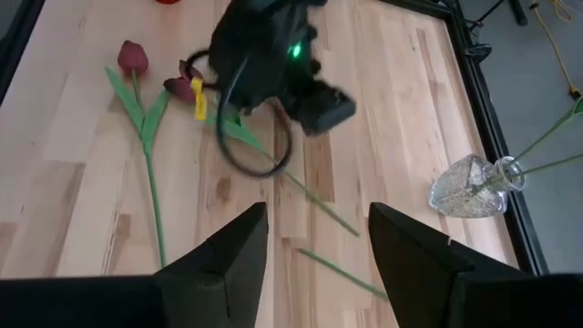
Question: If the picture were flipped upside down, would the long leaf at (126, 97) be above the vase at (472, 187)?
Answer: no

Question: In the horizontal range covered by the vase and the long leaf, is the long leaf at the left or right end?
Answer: left

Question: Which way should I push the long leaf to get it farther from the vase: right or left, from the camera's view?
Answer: left

